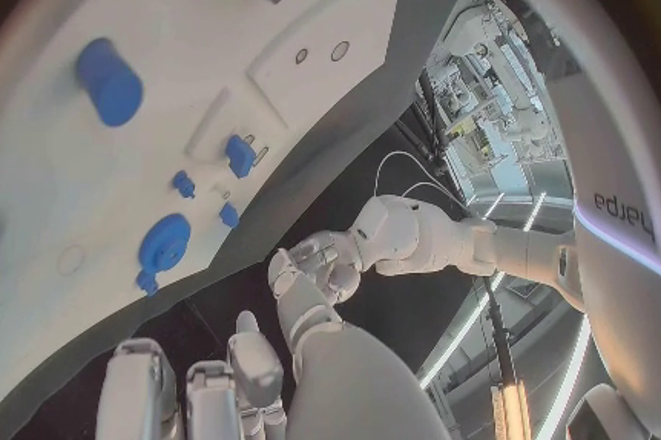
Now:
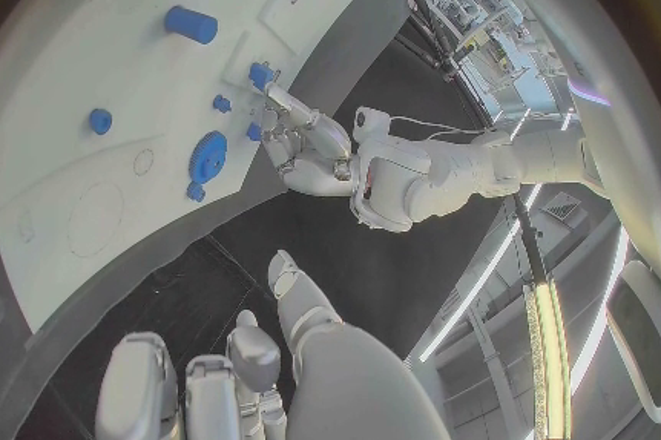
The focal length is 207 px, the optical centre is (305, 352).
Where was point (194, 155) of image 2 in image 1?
[144, 243]
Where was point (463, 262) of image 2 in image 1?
[430, 345]
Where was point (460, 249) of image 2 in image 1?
[428, 332]
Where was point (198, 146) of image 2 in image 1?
[151, 232]
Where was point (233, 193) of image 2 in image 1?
[199, 271]
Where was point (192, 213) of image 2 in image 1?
[142, 299]
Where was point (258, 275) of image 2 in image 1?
[222, 341]
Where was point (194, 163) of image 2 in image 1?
[144, 252]
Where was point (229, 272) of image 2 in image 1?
[191, 334]
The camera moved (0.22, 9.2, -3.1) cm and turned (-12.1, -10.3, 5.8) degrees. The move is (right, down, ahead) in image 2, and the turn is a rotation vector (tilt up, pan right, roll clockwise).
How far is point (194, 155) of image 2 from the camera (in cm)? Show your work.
Match in image 1: (144, 243)
Lens distortion: too large to triangulate
Depth: about 18.5 cm
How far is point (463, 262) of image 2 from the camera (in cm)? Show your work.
Match in image 1: (430, 345)
Lens distortion: too large to triangulate
Depth: about 108.1 cm
